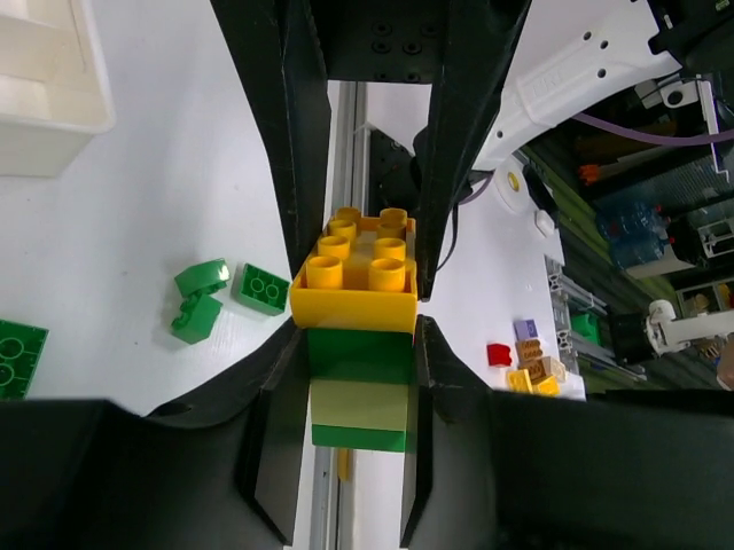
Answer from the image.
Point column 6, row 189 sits 0.309 m from the camera.
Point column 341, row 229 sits 0.143 m from the camera.
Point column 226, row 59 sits 0.483 m from the camera.
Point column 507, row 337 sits 0.728 m from the camera.
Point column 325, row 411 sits 0.146 m from the camera.
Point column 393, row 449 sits 0.150 m from the camera.
